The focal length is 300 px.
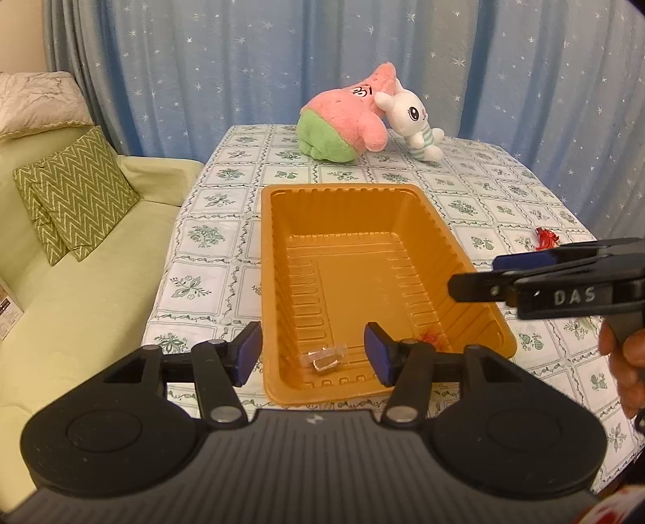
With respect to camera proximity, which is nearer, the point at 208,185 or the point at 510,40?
the point at 208,185

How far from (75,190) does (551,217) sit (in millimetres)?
1338

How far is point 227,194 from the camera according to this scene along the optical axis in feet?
1.516

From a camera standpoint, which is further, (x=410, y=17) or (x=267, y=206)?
(x=410, y=17)

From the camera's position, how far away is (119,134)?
100.2 cm

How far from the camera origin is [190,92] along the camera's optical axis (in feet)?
2.923

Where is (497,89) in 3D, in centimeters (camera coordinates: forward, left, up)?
(68.0, -55.2, 49.9)

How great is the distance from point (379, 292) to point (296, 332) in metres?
0.108

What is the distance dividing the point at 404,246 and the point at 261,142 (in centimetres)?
41.0

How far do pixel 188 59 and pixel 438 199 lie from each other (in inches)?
35.82

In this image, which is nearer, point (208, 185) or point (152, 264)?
point (208, 185)

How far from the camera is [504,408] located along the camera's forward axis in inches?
2.12

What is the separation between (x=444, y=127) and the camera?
0.747 metres

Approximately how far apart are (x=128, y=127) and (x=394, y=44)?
1.068 meters

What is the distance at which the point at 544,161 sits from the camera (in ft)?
2.546

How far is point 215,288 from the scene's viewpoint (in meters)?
0.328

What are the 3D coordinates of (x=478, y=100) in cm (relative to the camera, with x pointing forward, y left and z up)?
(73.6, -50.6, 47.6)

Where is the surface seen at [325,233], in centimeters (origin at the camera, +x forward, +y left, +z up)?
(40.5, -1.6, 2.8)

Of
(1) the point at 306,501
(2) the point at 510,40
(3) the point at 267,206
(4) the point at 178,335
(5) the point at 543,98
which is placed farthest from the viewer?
(5) the point at 543,98

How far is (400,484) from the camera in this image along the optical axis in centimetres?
4.0

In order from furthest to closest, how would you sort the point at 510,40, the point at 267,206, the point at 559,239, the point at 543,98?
1. the point at 543,98
2. the point at 510,40
3. the point at 559,239
4. the point at 267,206

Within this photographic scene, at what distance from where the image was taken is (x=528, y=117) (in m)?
0.715

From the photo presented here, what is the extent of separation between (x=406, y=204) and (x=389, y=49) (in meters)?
0.605
